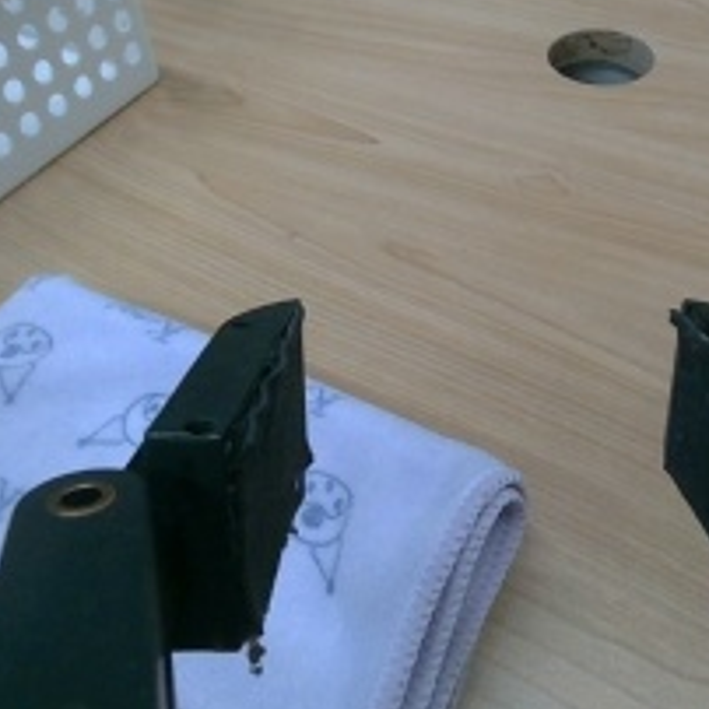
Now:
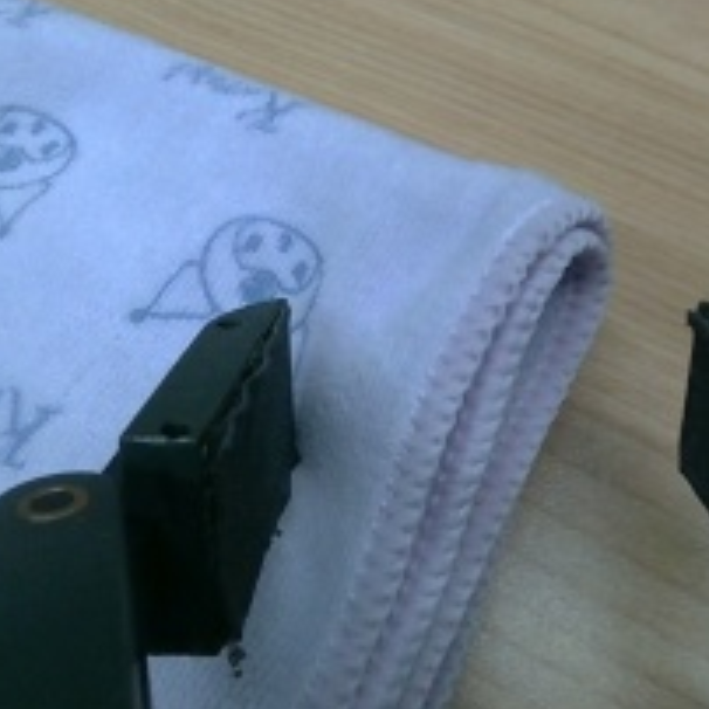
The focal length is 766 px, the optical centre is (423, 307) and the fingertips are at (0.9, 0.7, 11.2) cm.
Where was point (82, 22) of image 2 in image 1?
[198, 336]
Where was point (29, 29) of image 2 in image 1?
[168, 344]
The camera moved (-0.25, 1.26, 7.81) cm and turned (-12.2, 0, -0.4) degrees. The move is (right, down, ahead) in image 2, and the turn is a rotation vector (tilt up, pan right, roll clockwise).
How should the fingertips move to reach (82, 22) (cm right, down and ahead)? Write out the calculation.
In image 1: (198, 336)
Lens distortion: small
Without the rotation = (198, 336) rotated by (12.2, 0, 0.4) degrees = (195, 170)
Disparity in y = 170 − 22 = 148 px
Pixels from centre = 170 − 307 = -137 px
Depth = (focal length × move down − pixels from centre × move ahead) ÷ disparity = (766 × 1.26 − (-137) × 7.81) ÷ 148 = (965.16 − (-1069.97)) ÷ 148 = 2035.13 ÷ 148 = 13.8 cm
Right of the camera = (x − centre x) × depth ÷ focal length = (82 − 423) × 13.8 ÷ 766 = -6.1 cm
Down from the camera = (y − centre y) × depth ÷ focal length = (22 − 307) × 13.8 ÷ 766 = -5.1 cm
From the fingertips = (right, down, depth) − fingertips = (-6.1, -5.1, 13.8) − (0.9, 0.7, 11.2) = (-7.0, -5.8, 2.6) cm
Would closing now pinch that exact spot? no
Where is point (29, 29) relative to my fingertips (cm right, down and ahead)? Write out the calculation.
In image 1: (168, 344)
Lens distortion: small
Without the rotation = (168, 344) rotated by (12.2, 0, 0.4) degrees = (165, 178)
Disparity in y = 178 − 29 = 149 px
Pixels from centre = 178 − 307 = -129 px
Depth = (focal length × move down − pixels from centre × move ahead) ÷ disparity = (766 × 1.26 − (-129) × 7.81) ÷ 149 = (965.16 − (-1007.49)) ÷ 149 = 1972.65 ÷ 149 = 13.2 cm
Right of the camera = (x − centre x) × depth ÷ focal length = (29 − 423) × 13.2 ÷ 766 = -6.8 cm
Down from the camera = (y − centre y) × depth ÷ focal length = (29 − 307) × 13.2 ÷ 766 = -4.8 cm
From the fingertips = (right, down, depth) − fingertips = (-6.8, -4.8, 13.2) − (0.9, 0.7, 11.2) = (-7.7, -5.5, 2.0) cm
Would closing now pinch that exact spot? no
